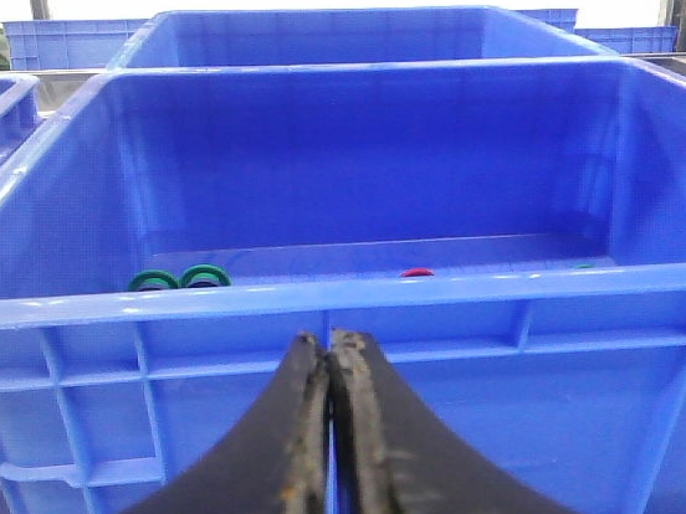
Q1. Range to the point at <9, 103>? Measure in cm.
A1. It's roughly 39.3 cm from the lens.

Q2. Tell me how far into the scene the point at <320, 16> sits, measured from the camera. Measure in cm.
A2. Its depth is about 76.5 cm.

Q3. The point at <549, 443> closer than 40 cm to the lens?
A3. yep

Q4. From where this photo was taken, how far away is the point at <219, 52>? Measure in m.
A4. It's 0.771 m away.

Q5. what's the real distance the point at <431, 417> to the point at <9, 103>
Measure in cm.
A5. Roughly 40.4 cm.

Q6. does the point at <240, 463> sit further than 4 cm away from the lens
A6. yep

